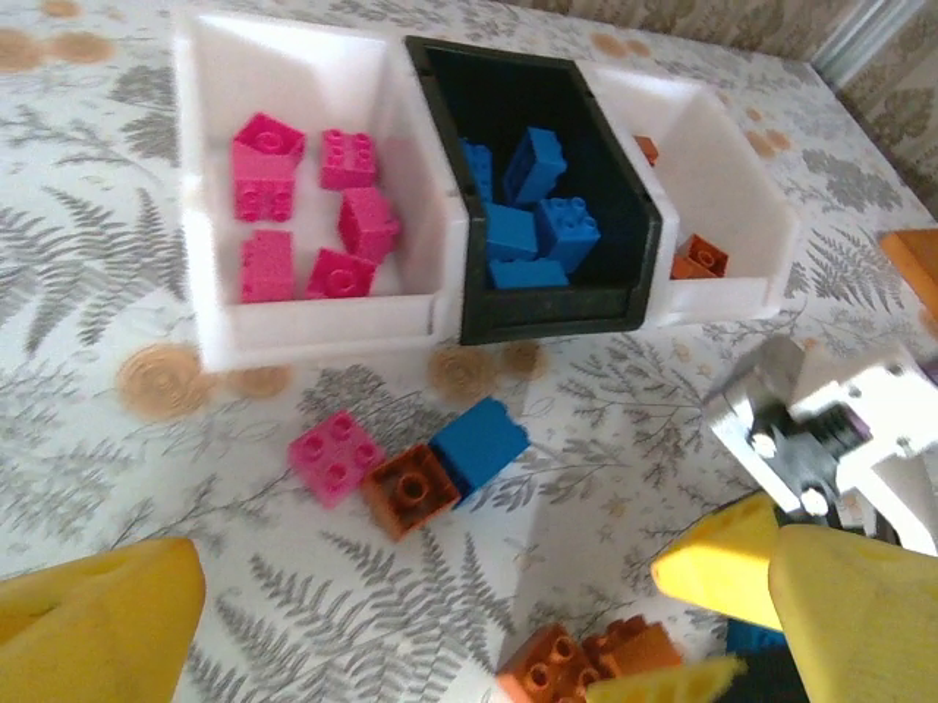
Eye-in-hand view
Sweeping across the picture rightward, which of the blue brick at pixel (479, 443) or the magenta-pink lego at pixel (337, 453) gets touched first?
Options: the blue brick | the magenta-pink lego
the magenta-pink lego
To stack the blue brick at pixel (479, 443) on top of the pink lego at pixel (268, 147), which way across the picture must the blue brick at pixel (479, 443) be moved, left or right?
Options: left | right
left
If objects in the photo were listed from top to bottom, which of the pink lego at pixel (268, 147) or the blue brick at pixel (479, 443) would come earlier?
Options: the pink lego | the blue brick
the pink lego
